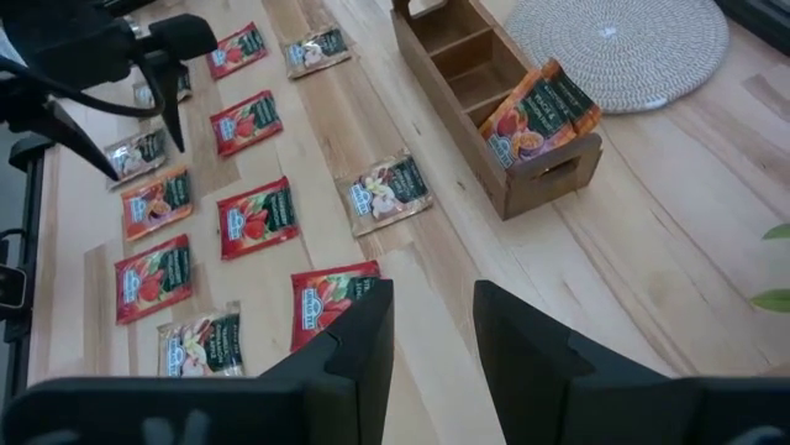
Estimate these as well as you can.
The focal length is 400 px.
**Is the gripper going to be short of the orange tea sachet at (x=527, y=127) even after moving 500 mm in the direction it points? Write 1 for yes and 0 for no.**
0

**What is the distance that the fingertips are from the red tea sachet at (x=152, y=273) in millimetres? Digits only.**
357

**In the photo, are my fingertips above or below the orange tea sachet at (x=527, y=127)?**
below

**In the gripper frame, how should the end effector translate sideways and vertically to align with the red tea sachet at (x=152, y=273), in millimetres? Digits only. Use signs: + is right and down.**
-240, 117

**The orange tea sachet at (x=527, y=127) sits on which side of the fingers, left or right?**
right

